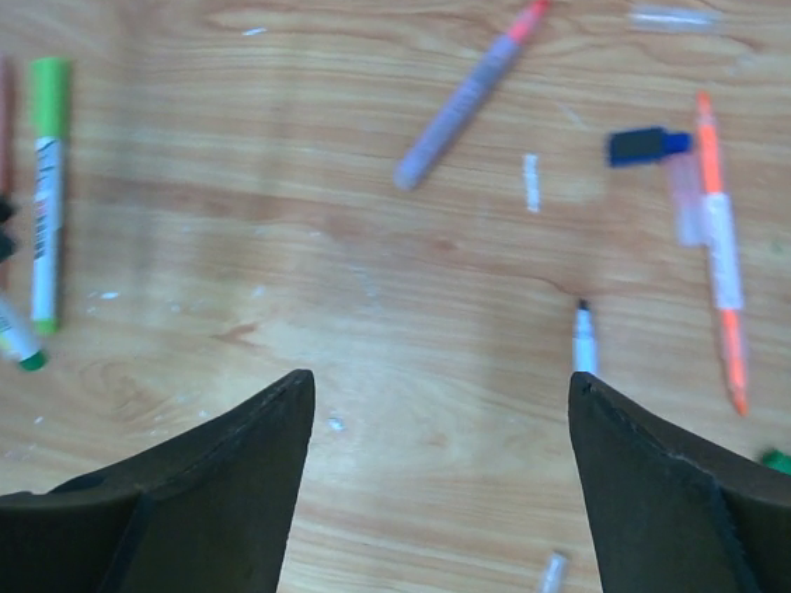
How long do you think the green cap at x=51, y=73 is? Reply in plain English.
1.5 in, roughly.
Of the orange pen at x=718, y=209 and the green cap at x=51, y=73, which one is farther from the camera? Reply in plain English.
The green cap is further.
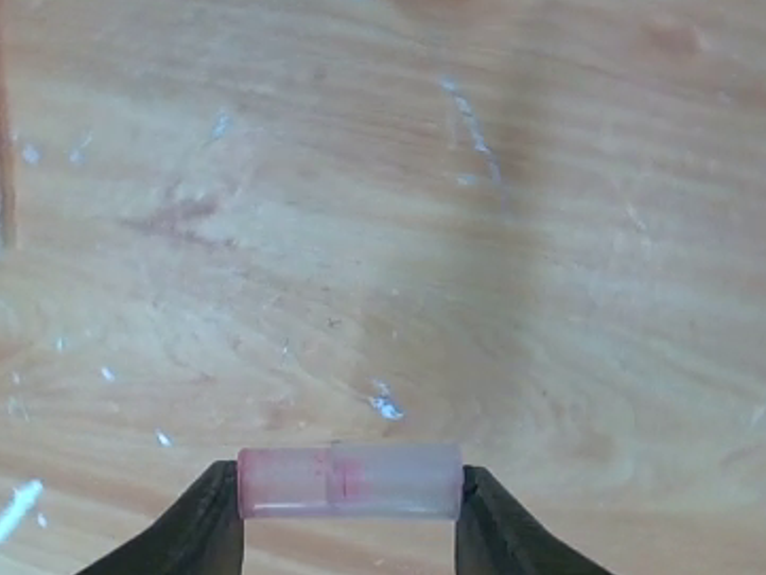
How long do you think the pen cap at x=344, y=480 is? Reply in plain English.
1.4 in, roughly.
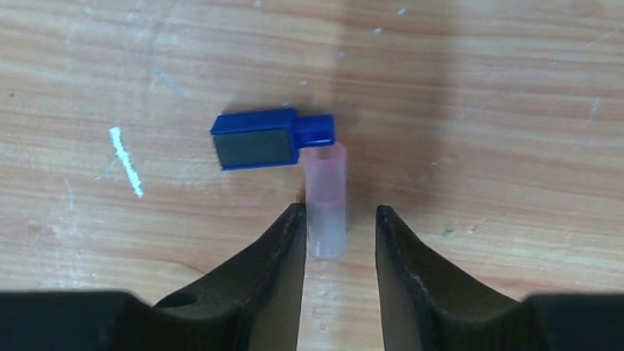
How long do you think the blue cap is? Reply in plain English.
1.3 in, roughly.
